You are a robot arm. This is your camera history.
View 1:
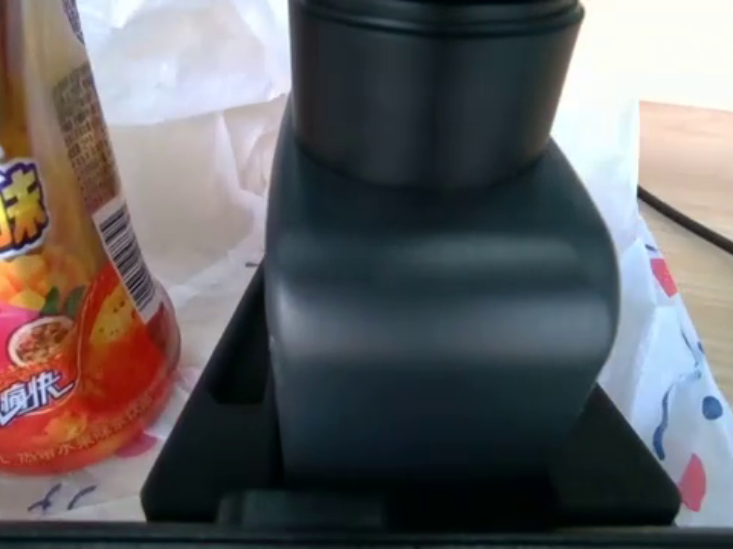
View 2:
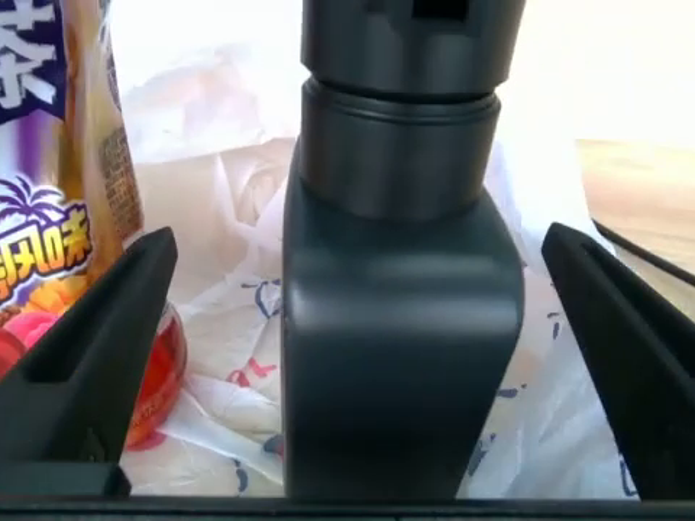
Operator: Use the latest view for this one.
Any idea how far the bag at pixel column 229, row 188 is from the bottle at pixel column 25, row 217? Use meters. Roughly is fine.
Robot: 0.15 m
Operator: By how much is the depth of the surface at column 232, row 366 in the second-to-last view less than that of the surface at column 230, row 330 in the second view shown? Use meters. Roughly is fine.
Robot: 0.12 m
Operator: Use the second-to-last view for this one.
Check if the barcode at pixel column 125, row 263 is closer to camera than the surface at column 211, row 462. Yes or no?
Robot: no
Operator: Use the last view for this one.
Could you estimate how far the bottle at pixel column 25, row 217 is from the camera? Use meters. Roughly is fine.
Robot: 0.11 m
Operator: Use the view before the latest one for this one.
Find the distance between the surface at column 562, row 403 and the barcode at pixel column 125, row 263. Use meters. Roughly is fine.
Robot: 0.11 m
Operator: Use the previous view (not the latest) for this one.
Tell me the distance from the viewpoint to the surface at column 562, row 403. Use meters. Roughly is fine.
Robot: 0.06 m
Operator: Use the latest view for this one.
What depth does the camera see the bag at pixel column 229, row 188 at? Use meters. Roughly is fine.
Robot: 0.26 m
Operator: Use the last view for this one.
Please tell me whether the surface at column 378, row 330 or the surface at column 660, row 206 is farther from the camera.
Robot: the surface at column 660, row 206
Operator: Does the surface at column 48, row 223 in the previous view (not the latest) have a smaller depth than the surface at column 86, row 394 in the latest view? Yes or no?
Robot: no
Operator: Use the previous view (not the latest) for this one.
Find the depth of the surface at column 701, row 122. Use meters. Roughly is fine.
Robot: 0.37 m
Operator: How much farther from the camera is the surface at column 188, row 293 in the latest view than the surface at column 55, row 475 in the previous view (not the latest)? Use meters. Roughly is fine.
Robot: 0.08 m
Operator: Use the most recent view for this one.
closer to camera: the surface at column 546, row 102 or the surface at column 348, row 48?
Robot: the surface at column 348, row 48
